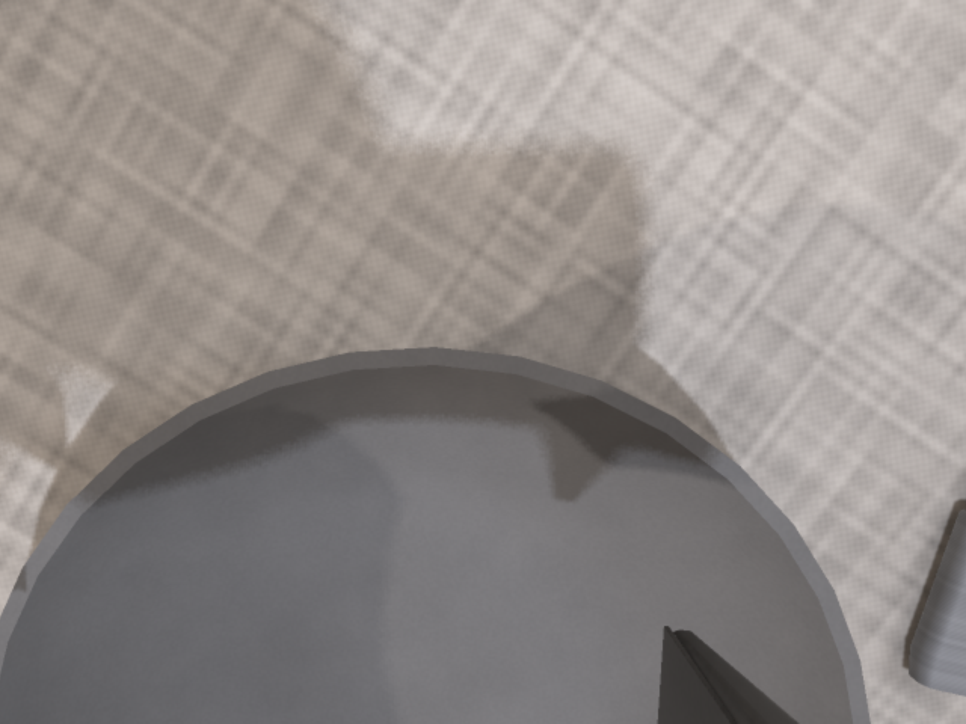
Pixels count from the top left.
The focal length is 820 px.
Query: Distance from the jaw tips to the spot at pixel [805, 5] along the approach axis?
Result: ~66 mm.
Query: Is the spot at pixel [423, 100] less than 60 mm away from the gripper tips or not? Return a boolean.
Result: False
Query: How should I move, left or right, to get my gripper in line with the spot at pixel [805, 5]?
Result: Right.
